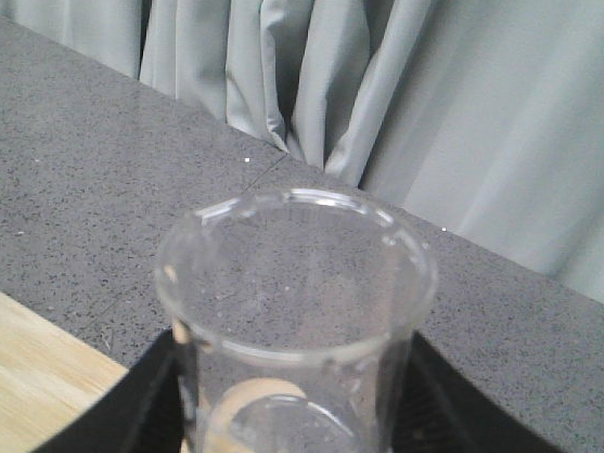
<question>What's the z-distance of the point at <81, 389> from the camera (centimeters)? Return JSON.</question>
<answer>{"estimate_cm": 28.6}</answer>
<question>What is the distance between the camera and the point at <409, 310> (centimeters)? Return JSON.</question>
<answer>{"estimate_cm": 10.7}</answer>
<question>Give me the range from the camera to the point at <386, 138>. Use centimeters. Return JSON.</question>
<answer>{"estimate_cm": 55.5}</answer>
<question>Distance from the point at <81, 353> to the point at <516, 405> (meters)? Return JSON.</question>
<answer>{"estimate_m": 0.297}</answer>
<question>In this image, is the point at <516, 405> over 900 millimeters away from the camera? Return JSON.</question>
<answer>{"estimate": false}</answer>
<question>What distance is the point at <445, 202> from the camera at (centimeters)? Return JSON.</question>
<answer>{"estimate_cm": 55.5}</answer>
